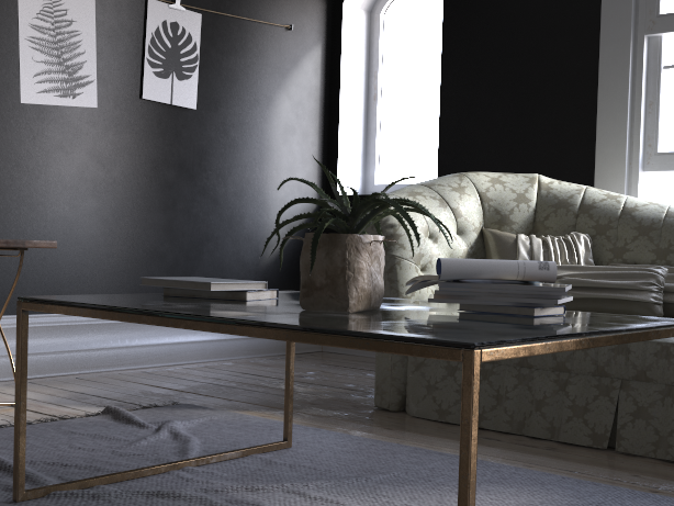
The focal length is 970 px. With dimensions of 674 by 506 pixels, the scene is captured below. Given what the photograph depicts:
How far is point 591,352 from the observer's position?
12.1 ft

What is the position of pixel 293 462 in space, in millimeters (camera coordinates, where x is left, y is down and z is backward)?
(144, 695, -3209)

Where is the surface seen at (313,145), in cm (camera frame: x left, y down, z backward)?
(16, -73, -665)

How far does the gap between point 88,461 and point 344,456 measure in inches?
33.6

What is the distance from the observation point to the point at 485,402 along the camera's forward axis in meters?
3.96

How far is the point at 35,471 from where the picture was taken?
9.75 feet

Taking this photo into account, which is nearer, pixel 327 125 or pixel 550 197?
pixel 550 197

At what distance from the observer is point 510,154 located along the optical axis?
5828mm

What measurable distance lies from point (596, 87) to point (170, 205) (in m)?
2.53

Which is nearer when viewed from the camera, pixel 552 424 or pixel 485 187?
pixel 552 424

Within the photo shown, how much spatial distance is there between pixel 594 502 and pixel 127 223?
339 cm

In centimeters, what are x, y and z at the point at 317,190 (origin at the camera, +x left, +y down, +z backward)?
(5, -16, -255)

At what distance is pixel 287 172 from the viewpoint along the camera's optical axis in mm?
6454

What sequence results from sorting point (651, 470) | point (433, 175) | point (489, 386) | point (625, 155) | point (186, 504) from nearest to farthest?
point (186, 504)
point (651, 470)
point (489, 386)
point (625, 155)
point (433, 175)

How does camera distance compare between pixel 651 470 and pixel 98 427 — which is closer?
pixel 651 470

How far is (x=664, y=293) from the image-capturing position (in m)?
4.27

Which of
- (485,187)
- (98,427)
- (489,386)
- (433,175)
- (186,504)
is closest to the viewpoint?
(186,504)

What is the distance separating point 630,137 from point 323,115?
2247 mm

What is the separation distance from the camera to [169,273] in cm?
571

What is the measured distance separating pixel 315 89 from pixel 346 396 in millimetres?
2655

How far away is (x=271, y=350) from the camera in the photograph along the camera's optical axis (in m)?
6.33

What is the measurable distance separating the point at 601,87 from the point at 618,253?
45.3 inches

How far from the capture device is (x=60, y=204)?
5136mm
